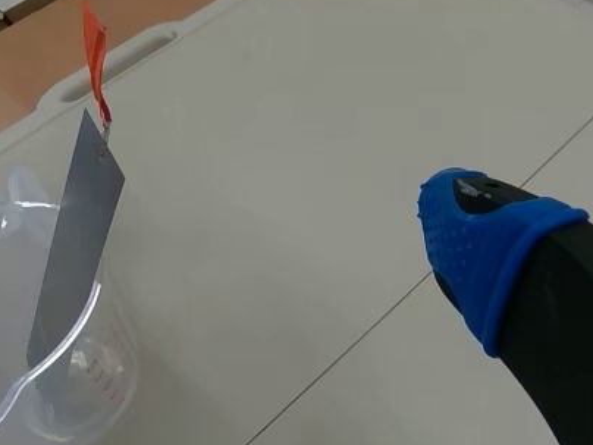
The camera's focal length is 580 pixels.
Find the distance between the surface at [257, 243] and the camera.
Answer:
32.7 cm
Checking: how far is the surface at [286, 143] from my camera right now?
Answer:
36.5 cm
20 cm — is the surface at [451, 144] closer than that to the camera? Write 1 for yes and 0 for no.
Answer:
0
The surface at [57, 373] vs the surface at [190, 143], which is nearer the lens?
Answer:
the surface at [57, 373]
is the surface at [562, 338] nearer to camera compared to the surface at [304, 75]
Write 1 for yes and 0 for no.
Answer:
1
